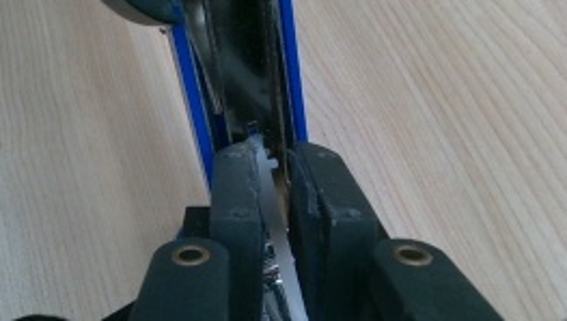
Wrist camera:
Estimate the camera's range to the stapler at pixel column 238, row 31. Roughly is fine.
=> 0.09 meters
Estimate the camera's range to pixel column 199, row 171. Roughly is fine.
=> 0.16 meters
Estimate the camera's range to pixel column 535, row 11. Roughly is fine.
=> 0.22 meters
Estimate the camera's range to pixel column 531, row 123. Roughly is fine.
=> 0.19 meters
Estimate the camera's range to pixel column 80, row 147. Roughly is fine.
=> 0.16 meters
